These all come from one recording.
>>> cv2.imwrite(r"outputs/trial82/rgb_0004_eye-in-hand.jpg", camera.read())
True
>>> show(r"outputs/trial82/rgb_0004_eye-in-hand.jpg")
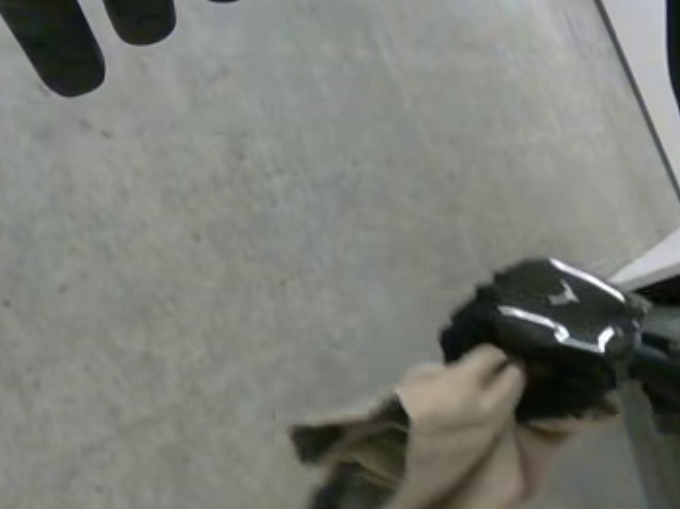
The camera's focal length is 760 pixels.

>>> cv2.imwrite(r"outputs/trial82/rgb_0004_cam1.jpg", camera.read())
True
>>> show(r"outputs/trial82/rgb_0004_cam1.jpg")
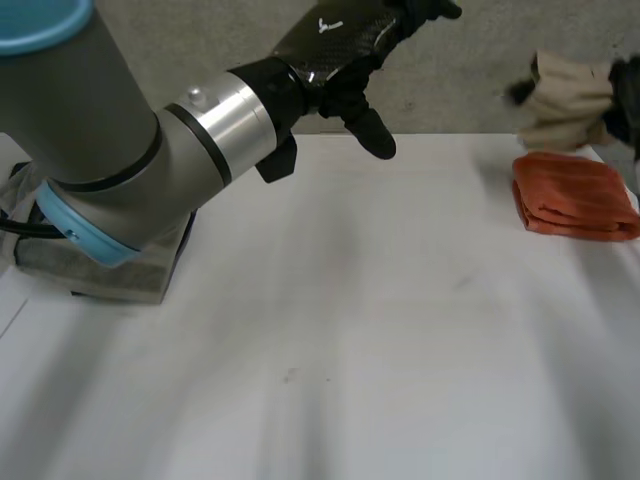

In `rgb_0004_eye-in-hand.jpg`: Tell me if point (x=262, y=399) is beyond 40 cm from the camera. Yes
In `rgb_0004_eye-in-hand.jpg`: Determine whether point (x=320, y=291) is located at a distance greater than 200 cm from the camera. No
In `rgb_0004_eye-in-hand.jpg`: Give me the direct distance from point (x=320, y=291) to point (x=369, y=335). 10.1 cm
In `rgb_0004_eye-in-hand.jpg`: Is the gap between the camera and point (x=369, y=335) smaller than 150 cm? Yes
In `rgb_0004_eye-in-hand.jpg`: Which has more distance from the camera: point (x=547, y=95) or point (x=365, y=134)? Point (x=547, y=95)
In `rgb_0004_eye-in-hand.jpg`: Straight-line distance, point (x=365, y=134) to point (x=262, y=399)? 50.3 cm
